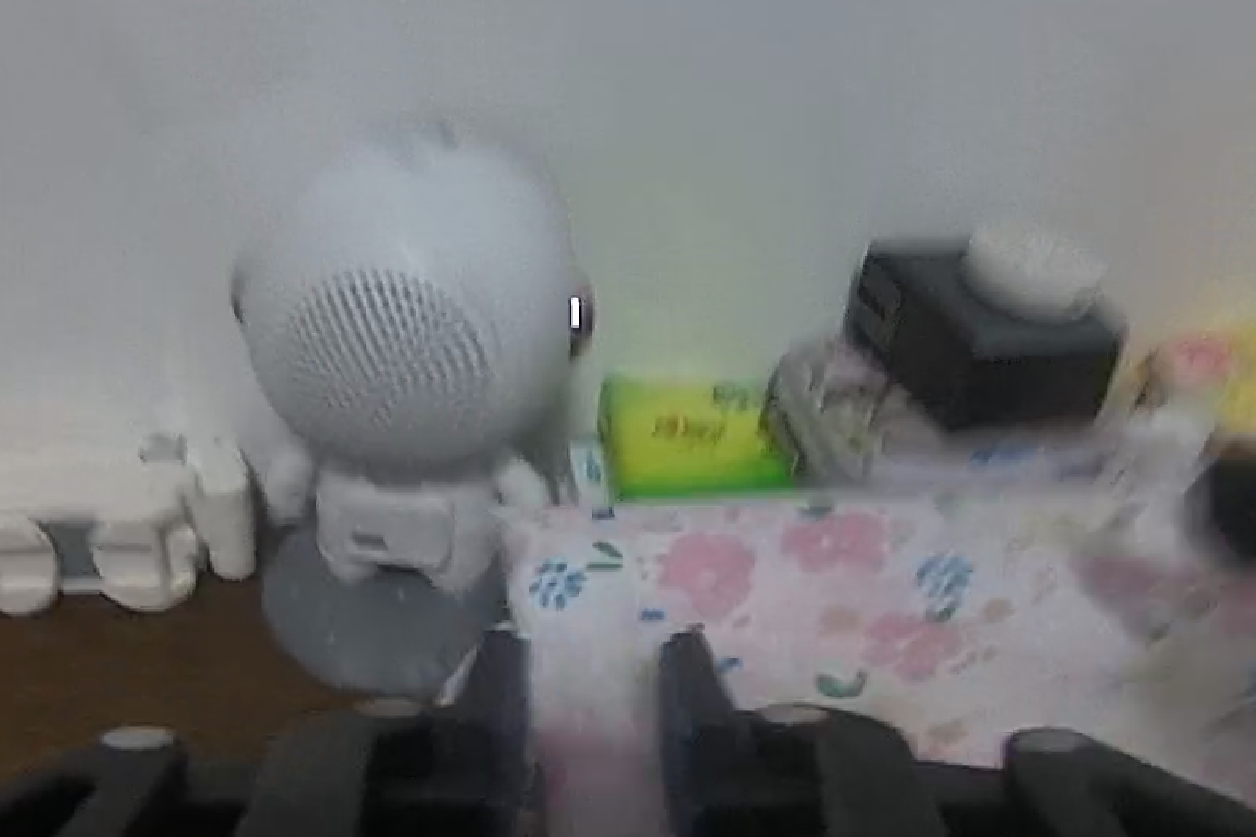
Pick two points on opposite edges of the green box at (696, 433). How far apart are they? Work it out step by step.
Actual span ~ 4.8 cm
Edges: (599, 438), (775, 430)
Apparent span = sqrt((775 - 599)**2 + (438 - 430)**2) = 176 px
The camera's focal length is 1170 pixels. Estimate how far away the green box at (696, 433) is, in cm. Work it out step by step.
Distance from the camera = focal length * actual span / apparent span = 1170 * 4.8 / 176 = 31.9 cm
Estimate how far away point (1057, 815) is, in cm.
8.1
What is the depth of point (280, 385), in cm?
24.0
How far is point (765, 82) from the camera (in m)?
0.286
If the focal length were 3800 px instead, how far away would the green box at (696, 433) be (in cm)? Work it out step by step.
Distance from the camera = focal length * actual span / apparent span = 3800 * 4.8 / 176 = 103.6 cm
